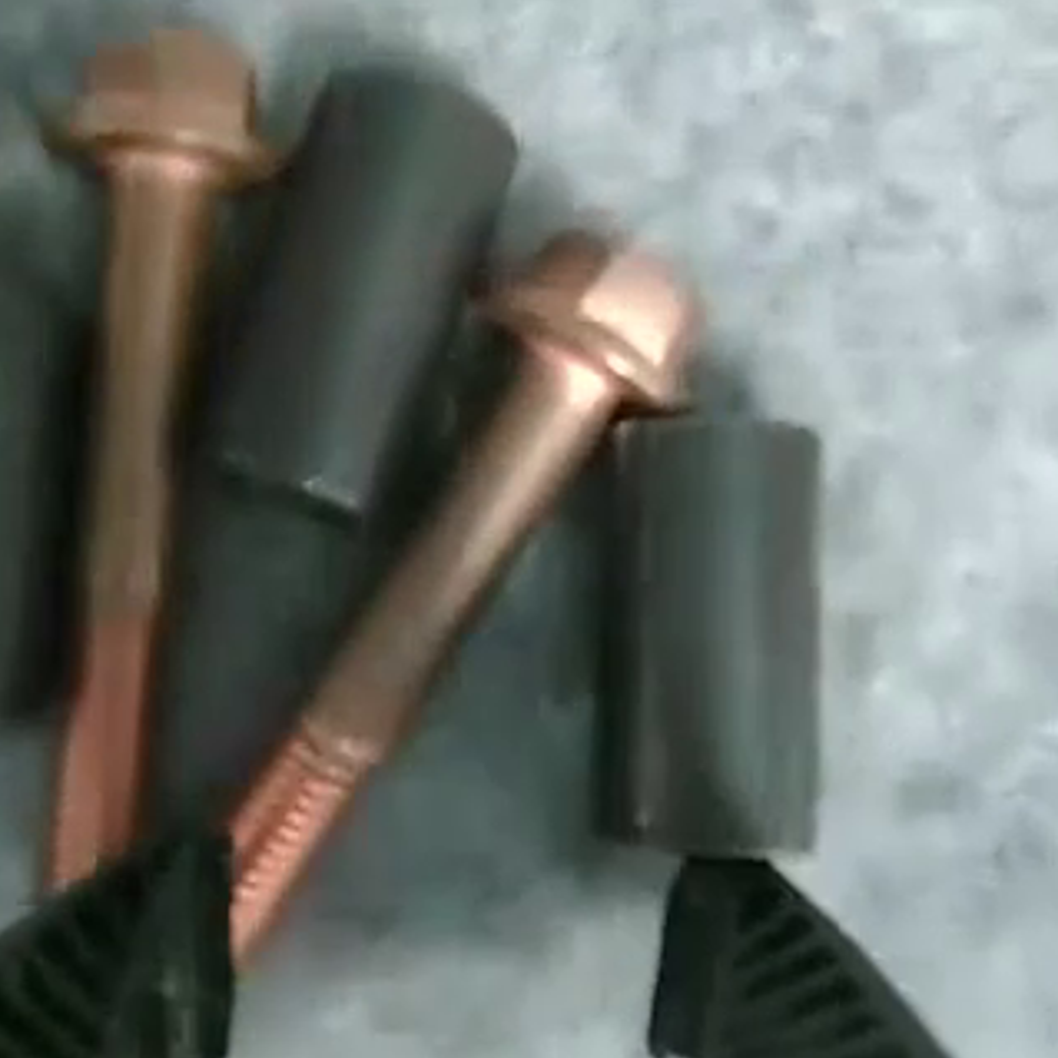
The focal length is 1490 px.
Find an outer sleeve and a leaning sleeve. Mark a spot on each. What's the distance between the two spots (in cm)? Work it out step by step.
Outer sleeve: pixel (708, 638), depth ≈ 11.4 cm
Leaning sleeve: pixel (359, 257), depth ≈ 11.6 cm
Gap across the image ≈ 4.0 cm
Depth gap = 11.6 - 11.4 = 0.2 cm
Straight-line distance = √(gap across the image² + depth gap²) = √(4.0² + 0.2²) = 4.0 cm
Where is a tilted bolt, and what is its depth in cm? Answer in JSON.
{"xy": [475, 538], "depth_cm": 12.0}
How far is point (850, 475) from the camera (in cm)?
12.8
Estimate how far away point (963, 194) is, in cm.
12.9
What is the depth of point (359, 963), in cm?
12.7
